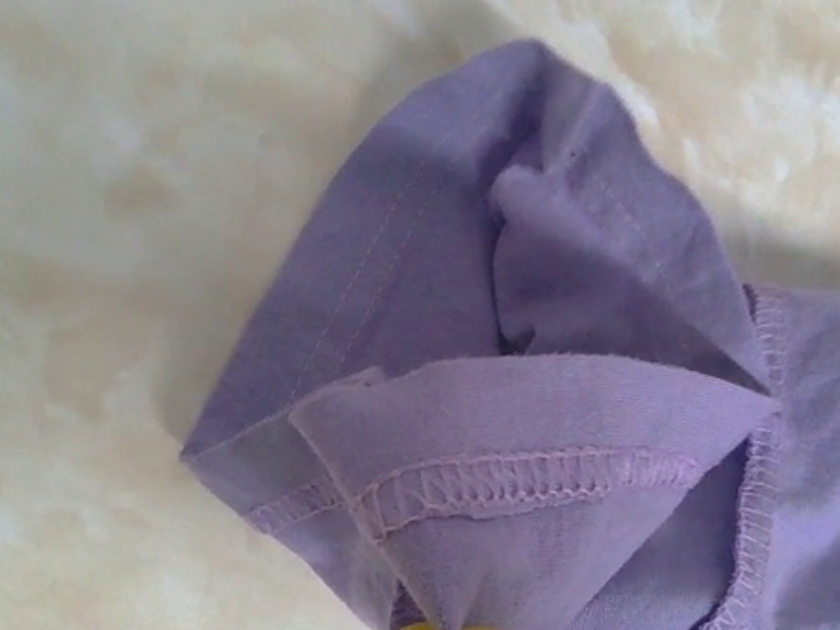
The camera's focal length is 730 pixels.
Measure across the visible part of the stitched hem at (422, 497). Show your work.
Real span ≈ 8.4 cm
Endpoints: (256, 525), (679, 455)
Span in the image = √((679 - 256)² + (525 - 455)²) = 429 px
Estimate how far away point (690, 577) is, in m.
0.171
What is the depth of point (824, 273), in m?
0.216
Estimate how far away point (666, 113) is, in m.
0.195
